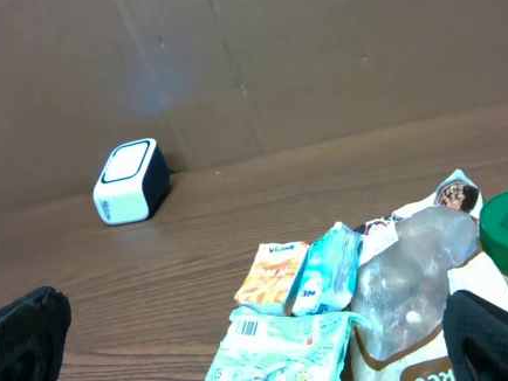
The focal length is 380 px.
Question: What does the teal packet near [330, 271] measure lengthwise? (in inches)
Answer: 3.0 in

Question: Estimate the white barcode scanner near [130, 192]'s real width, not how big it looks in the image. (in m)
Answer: 0.122 m

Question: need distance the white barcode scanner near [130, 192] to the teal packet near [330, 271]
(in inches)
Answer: 13.9 in

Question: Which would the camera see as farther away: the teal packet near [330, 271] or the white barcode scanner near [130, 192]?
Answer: The white barcode scanner

